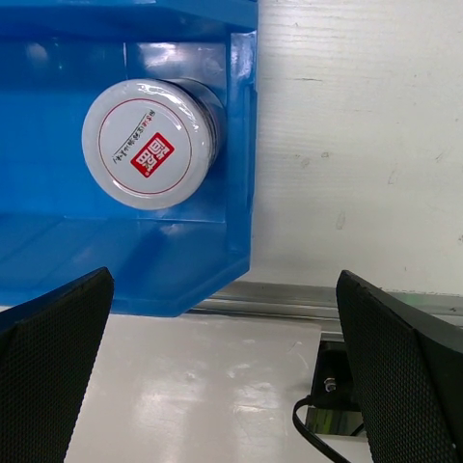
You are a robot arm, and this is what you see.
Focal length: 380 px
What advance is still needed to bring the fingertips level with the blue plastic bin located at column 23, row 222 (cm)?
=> 10.5 cm
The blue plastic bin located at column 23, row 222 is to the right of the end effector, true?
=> No
